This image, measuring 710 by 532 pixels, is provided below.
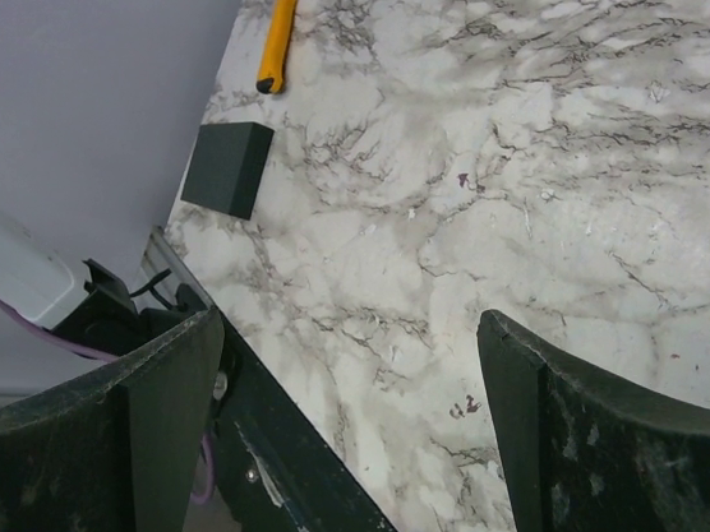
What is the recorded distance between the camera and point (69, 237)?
0.716 m

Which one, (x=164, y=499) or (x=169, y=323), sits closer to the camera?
(x=164, y=499)

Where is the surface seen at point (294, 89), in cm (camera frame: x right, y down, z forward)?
(-6.2, -18.1, 51.0)

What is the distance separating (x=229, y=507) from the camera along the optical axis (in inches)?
17.62

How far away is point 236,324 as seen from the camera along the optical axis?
19.99 inches

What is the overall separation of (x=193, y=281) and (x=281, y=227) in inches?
7.81

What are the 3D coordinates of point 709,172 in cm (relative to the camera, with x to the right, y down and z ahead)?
(15.0, -3.9, 20.5)

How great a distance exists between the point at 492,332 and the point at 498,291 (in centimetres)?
15.3

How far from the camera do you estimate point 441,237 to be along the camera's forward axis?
0.316 metres

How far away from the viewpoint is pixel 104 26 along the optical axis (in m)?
0.646

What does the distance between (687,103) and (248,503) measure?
1.372 feet

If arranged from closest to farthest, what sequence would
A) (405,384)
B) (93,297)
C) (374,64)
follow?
1. (405,384)
2. (374,64)
3. (93,297)

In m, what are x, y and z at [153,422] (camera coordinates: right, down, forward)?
(-0.041, 0.032, 0.103)

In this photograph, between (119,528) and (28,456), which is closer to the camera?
(28,456)

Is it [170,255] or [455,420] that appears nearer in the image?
[455,420]

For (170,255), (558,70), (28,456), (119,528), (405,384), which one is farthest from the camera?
(170,255)

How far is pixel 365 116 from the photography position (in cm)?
40.4

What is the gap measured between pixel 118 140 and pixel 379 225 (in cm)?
50.8

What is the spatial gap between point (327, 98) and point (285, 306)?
0.193 metres

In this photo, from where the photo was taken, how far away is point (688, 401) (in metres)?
0.196

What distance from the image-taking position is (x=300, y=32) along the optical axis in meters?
0.525

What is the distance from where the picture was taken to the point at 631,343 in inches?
8.53

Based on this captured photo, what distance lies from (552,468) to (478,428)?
0.623 ft
